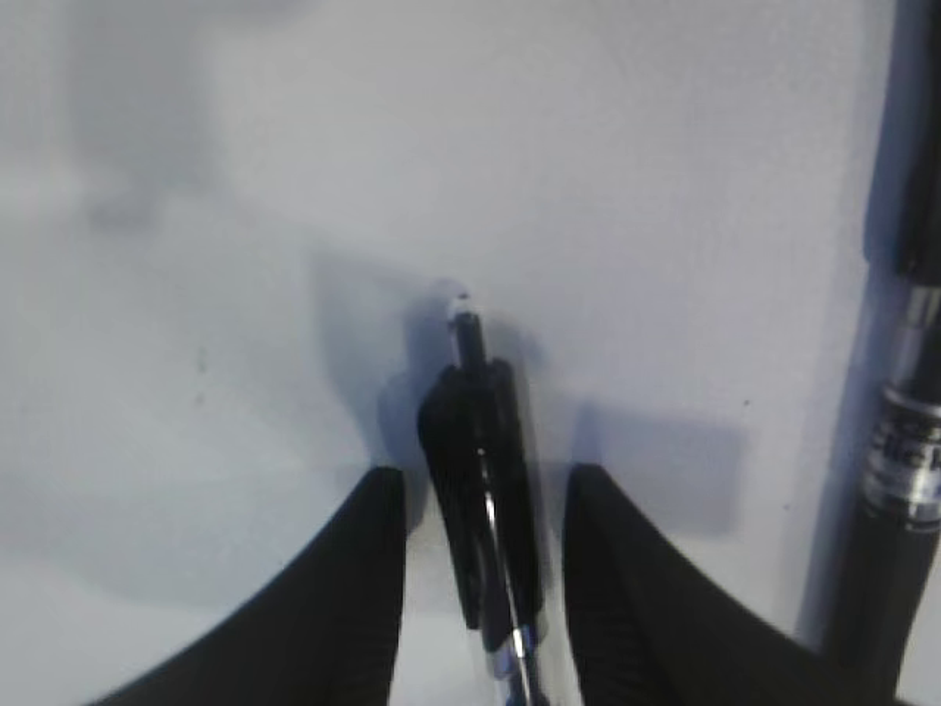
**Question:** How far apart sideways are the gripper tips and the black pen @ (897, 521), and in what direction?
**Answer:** Right 6.1 cm.

